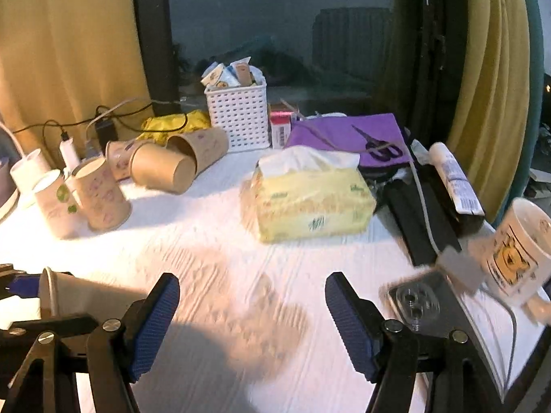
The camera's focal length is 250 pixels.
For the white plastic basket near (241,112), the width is 9.4 cm.
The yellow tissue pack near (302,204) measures 6.7 cm across.
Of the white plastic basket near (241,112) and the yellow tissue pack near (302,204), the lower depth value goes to the yellow tissue pack.
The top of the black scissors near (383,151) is 3.6 cm above the work surface.
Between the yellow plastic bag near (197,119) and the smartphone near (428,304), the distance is 43.1 cm.
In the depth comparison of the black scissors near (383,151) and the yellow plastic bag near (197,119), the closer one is the black scissors.
